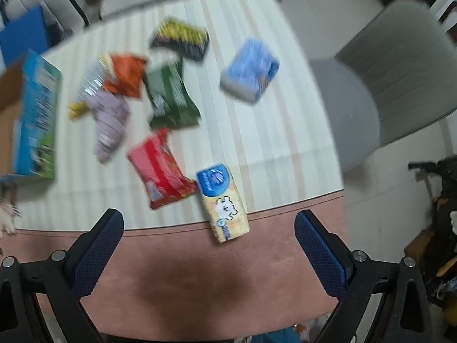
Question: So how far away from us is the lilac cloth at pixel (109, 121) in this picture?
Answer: Its depth is about 0.312 meters.

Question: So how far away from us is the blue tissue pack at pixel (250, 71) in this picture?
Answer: Its depth is about 0.297 meters.

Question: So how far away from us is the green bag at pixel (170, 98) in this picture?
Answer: Its depth is about 0.297 meters.

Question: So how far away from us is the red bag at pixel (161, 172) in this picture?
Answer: Its depth is about 0.287 meters.

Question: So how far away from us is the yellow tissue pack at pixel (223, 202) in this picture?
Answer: Its depth is about 0.243 meters.

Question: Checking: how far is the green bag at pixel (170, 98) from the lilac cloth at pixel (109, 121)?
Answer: Looks like 0.111 meters.

